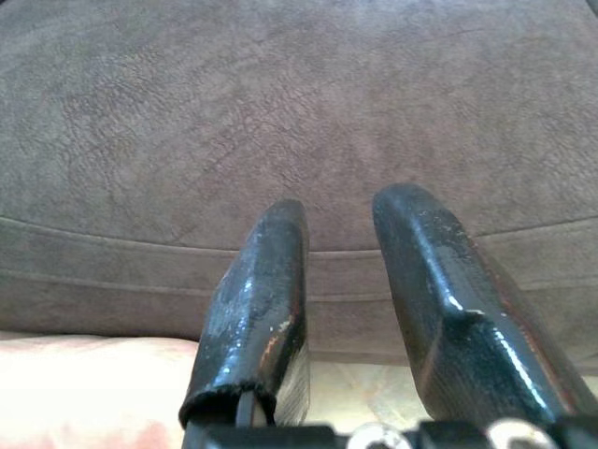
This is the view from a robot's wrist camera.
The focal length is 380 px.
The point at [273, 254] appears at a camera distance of 0.065m.
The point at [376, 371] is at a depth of 0.544m.
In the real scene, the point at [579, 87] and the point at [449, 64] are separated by 0.082m, point to point.
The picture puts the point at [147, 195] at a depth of 0.213m.
